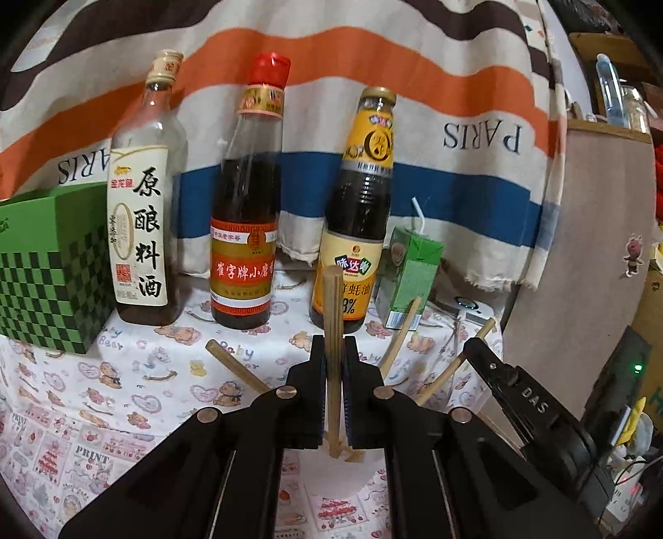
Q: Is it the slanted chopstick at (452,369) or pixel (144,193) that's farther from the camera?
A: The slanted chopstick at (452,369)
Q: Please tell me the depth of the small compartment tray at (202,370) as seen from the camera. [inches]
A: Not in the image
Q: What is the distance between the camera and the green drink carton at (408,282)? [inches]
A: 10.3 inches
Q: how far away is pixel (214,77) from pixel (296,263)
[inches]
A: 9.4 inches
